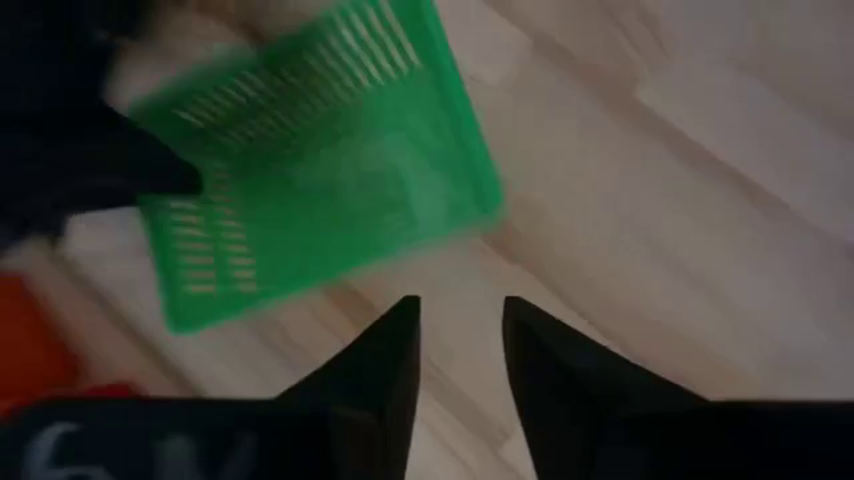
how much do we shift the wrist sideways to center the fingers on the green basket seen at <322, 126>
Left by 8.2 centimeters
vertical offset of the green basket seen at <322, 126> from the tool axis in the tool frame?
Up by 3.2 centimeters
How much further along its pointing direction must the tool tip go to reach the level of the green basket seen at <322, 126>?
20.0 centimeters
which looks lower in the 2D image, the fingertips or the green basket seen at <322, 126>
The fingertips
